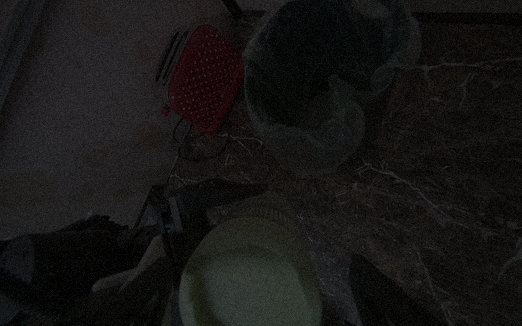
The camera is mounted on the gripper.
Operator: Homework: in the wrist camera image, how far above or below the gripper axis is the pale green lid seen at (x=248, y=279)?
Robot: down by 0.1 inches
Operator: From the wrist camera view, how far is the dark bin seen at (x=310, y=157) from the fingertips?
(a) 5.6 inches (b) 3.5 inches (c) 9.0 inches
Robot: a
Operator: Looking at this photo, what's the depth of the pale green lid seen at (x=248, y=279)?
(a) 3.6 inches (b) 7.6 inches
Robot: a
